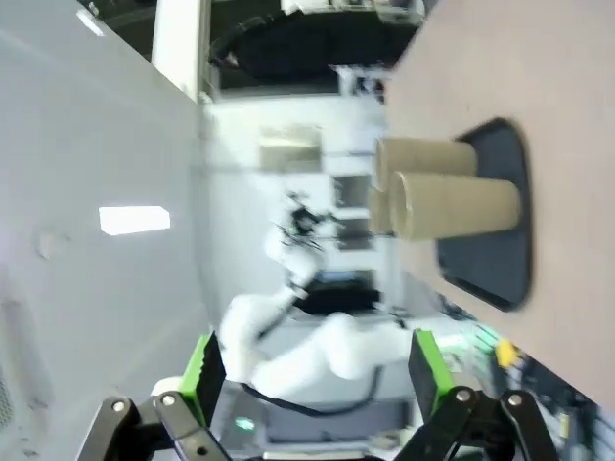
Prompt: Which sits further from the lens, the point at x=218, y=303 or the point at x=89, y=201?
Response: point at x=218, y=303

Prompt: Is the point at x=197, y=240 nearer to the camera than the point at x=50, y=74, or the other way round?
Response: point at x=50, y=74

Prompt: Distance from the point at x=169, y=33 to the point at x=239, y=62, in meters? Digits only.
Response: 2.7

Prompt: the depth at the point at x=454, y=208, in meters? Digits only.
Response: 0.4

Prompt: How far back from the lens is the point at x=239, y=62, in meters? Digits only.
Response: 2.4

